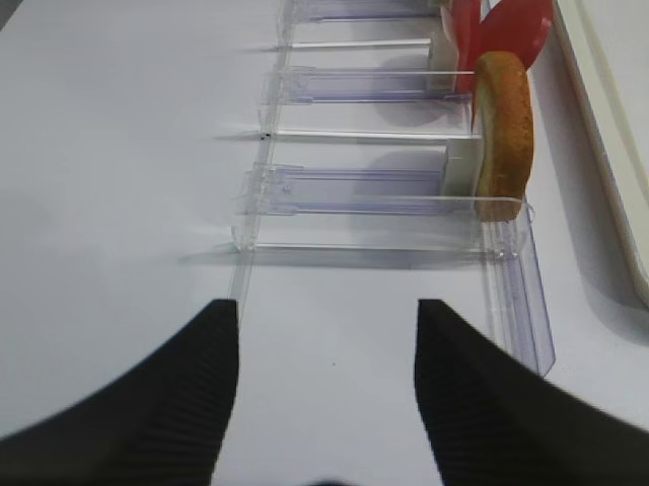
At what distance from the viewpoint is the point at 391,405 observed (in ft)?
0.873

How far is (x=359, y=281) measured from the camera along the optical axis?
309 millimetres

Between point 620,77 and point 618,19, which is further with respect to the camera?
point 618,19

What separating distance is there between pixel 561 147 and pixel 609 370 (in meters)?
0.161

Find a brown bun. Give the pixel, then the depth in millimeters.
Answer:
(505, 133), 252 millimeters

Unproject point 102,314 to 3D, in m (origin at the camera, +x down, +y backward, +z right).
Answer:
(0.058, -0.309, -0.138)

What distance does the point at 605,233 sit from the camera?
0.317 metres

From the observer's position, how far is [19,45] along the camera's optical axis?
47.7 centimetres

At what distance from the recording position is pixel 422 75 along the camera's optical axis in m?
0.411

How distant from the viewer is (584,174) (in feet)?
1.127

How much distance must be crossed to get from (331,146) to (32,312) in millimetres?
228

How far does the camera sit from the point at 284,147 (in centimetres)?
37.9

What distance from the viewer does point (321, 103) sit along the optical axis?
40.2cm

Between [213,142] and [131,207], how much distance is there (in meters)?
0.079

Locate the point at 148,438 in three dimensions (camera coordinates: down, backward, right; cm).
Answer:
(2.8, -6.4, -2.3)

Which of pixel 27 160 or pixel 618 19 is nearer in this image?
pixel 27 160

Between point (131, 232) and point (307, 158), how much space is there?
13.5 cm

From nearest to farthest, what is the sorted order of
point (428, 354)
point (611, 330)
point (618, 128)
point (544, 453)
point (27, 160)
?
point (544, 453)
point (428, 354)
point (611, 330)
point (618, 128)
point (27, 160)
